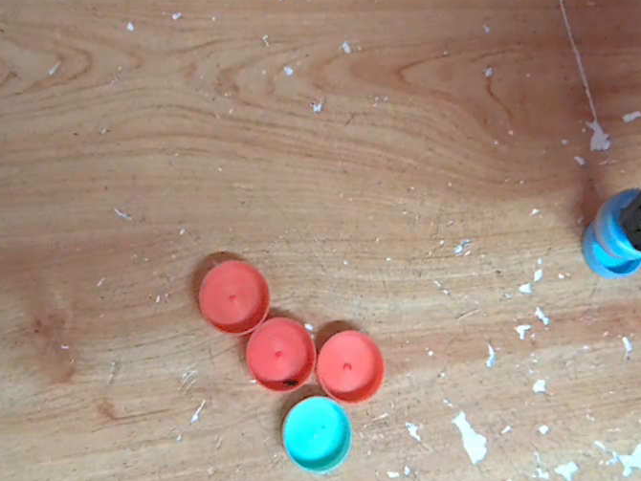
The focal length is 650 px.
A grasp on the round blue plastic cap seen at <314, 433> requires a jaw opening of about 27mm.
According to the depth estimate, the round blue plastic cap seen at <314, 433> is 246mm from the camera.
